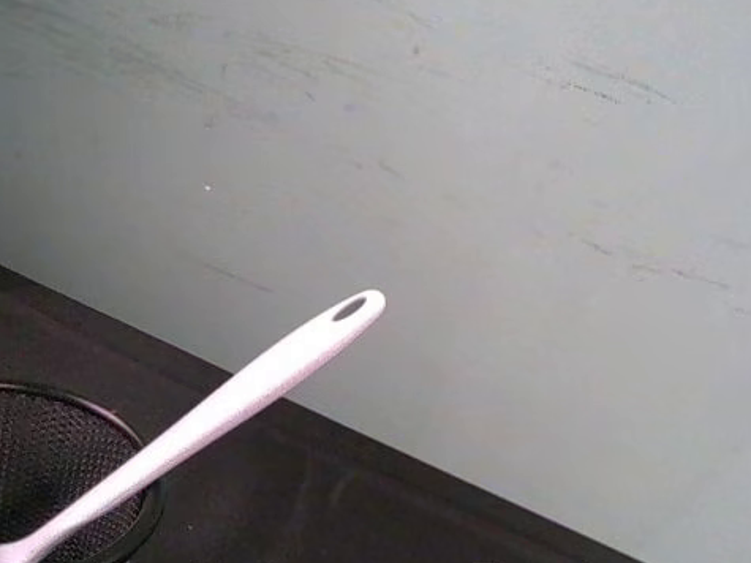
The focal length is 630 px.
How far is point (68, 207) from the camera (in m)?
0.804
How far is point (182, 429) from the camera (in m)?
0.187
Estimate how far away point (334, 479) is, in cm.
38.3
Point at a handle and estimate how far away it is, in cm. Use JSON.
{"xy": [326, 334], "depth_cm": 17.7}
